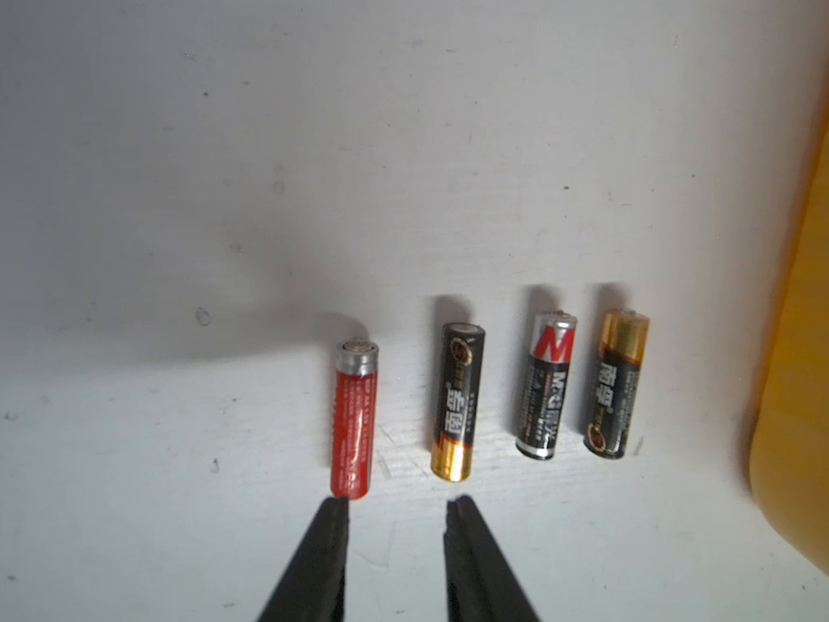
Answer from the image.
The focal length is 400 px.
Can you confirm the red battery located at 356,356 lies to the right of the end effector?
No.
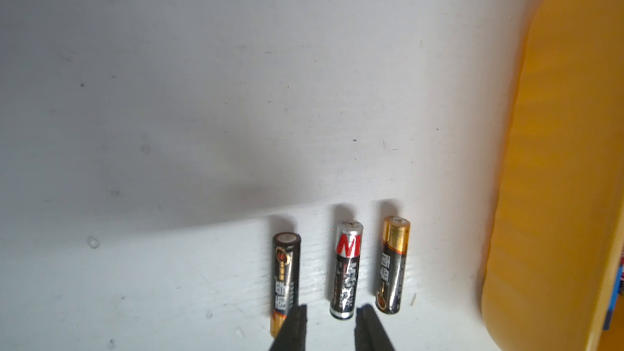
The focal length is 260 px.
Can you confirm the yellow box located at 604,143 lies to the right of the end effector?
Yes.
